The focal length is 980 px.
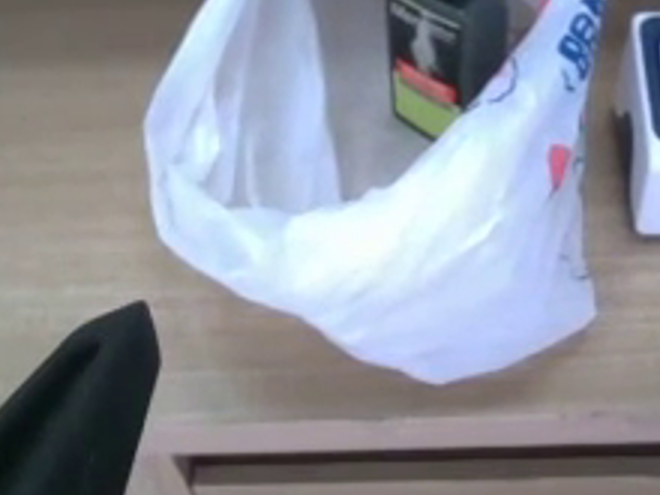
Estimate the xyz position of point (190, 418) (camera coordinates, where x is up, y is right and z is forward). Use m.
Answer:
(-0.084, -0.066, 0.485)

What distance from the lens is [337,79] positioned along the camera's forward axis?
606mm

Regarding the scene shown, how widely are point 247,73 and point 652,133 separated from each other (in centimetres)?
22.3

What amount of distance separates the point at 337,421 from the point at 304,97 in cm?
19.5

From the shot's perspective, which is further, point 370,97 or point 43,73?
point 43,73

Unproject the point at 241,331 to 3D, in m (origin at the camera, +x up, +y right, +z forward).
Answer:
(-0.044, -0.044, 0.517)

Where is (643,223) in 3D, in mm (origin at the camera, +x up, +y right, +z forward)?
(13, 169, 524)

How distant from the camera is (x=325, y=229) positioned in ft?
1.414

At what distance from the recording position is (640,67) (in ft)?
1.738

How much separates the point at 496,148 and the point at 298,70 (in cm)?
17.3

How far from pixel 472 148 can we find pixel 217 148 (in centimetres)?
16.0

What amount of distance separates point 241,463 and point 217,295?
4.17 inches

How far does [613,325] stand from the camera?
1.630 feet

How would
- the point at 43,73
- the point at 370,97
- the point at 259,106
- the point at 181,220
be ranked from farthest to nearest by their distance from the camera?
the point at 43,73 → the point at 370,97 → the point at 259,106 → the point at 181,220

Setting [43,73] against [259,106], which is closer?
[259,106]

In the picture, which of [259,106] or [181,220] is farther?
[259,106]

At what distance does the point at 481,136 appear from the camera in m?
0.447

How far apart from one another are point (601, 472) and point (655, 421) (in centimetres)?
7.9

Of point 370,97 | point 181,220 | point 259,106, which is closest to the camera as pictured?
point 181,220

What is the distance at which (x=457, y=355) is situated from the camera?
0.451 m

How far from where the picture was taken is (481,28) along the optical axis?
1.724 ft

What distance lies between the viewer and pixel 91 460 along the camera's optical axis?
0.383 feet

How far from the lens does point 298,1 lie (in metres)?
0.602
